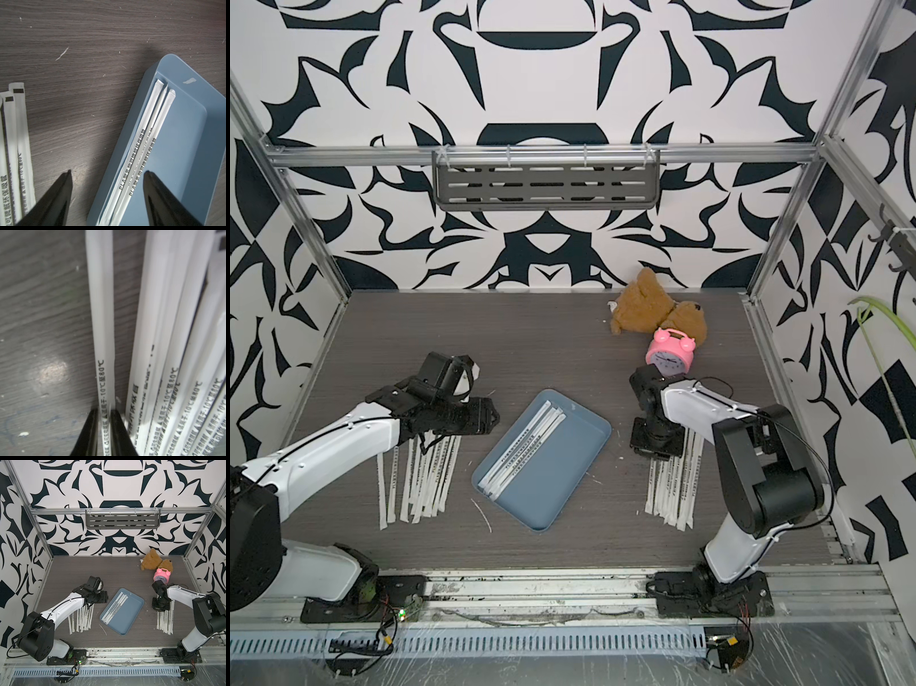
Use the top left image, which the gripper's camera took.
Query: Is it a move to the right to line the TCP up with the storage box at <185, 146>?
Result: Yes.
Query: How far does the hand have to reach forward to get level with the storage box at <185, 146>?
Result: It's 0.118 m.
